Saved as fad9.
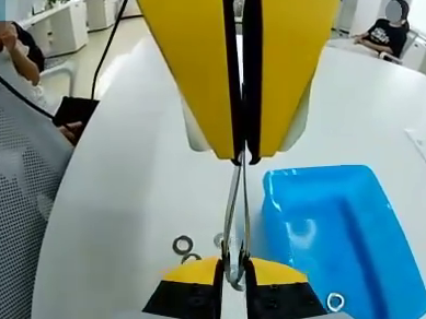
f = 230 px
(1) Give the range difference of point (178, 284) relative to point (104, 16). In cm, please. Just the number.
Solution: -291.1
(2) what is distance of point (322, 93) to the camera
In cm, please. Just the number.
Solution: 40.4
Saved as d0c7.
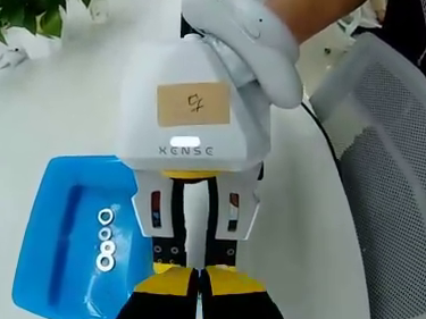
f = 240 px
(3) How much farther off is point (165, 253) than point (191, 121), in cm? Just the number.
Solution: 8.1
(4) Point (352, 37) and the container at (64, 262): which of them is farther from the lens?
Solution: point (352, 37)
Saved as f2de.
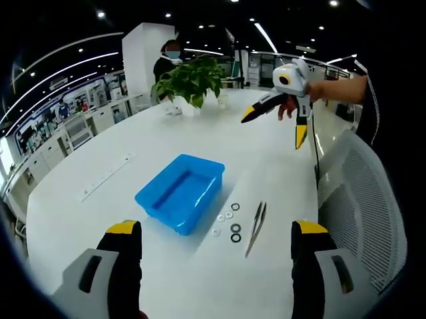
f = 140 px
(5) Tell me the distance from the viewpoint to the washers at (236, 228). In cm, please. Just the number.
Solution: 23.3
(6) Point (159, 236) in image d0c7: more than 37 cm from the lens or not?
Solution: No
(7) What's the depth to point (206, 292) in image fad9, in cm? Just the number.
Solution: 7.5
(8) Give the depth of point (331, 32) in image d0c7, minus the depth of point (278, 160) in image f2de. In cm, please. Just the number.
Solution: 209.7
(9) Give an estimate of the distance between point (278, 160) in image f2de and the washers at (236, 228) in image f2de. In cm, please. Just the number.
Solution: 25.1
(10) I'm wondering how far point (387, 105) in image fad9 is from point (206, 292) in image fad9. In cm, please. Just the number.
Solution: 53.6
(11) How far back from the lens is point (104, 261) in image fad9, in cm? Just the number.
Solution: 18.5
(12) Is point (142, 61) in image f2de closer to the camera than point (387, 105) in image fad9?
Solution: No
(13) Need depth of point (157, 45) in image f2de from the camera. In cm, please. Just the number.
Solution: 218.9
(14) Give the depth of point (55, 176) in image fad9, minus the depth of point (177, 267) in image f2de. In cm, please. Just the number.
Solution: 8.1
